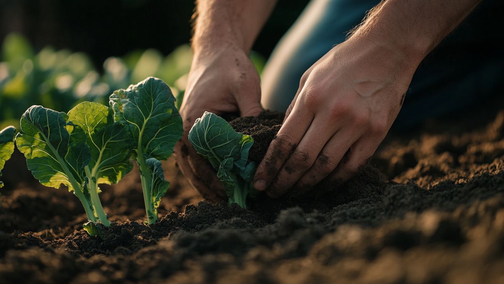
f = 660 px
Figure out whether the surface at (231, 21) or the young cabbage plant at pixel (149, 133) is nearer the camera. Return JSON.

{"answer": "young cabbage plant at pixel (149, 133)"}

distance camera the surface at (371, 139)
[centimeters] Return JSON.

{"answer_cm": 62.1}

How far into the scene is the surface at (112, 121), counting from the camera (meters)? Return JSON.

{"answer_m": 0.607}

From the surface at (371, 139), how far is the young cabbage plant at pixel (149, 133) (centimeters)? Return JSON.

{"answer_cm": 20.7}

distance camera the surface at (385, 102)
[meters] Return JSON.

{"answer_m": 0.616}

